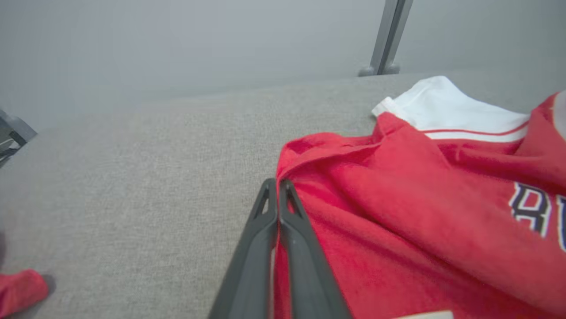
Q: How far does point [264, 151] lie from the point of view of this shot?
A. 11 centimeters
B. 6 centimeters
C. 3 centimeters
D. 20 centimeters
A: D. 20 centimeters
Q: 10 centimeters — is point [187, 192] closer than that to the camera?
A. Yes
B. No
A: B. No
Q: From this vantage point, how far off is point [207, 50]?
A. 11 centimeters
B. 48 centimeters
C. 23 centimeters
D. 101 centimeters
A: B. 48 centimeters
Q: Tell me the distance from the viewpoint to point [156, 243].
A. 6 centimeters
B. 15 centimeters
C. 23 centimeters
D. 10 centimeters
A: B. 15 centimeters
Q: how far is point [205, 181] from point [471, 166] in real life
A. 47 centimeters
B. 22 centimeters
C. 103 centimeters
D. 224 centimeters
A: B. 22 centimeters
